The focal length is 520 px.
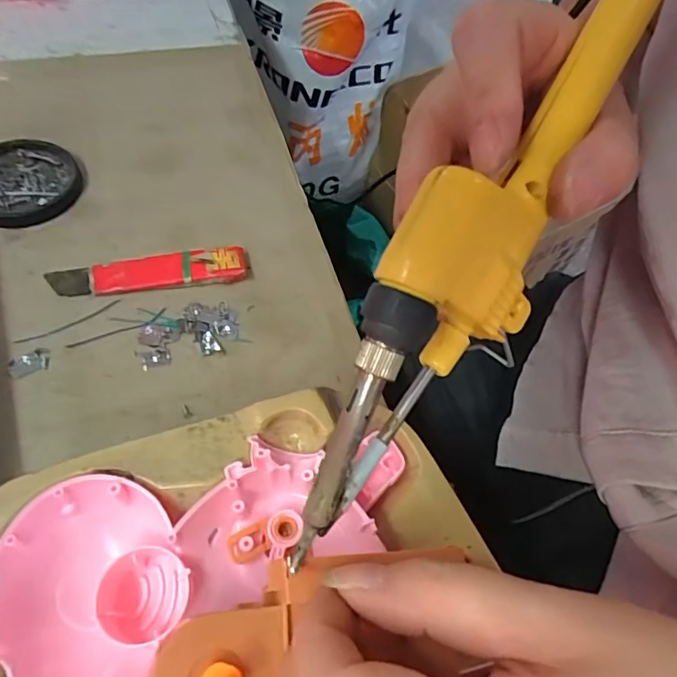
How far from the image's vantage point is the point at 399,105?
2.482ft

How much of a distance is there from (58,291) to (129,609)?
0.570ft

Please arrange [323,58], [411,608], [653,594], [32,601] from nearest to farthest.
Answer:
[411,608], [32,601], [653,594], [323,58]

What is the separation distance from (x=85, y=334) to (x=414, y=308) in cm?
20.5

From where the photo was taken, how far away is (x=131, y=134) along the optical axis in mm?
360

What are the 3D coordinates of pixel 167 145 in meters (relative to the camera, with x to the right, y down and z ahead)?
(-0.119, -0.134, 0.359)

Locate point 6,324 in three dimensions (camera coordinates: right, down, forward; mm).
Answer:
(-172, -7, 268)

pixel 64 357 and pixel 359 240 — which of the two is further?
pixel 359 240

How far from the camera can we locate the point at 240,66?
405 millimetres

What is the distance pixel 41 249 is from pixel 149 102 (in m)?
0.144

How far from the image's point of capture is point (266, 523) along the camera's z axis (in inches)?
7.58

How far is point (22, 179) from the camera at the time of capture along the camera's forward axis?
317 millimetres

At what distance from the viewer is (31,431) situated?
0.241 metres

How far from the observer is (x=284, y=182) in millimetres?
345

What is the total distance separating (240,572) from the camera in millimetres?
187

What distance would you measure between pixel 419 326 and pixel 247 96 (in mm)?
317

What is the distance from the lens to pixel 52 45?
0.412 meters

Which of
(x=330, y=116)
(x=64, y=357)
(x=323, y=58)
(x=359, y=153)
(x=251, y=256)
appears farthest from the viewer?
(x=359, y=153)

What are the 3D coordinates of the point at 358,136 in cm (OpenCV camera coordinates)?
(3.1, -31.0, 79.3)

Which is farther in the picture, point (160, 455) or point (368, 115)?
point (368, 115)

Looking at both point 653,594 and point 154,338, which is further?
point 154,338

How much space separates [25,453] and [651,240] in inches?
10.86

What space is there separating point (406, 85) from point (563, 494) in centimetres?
69.9
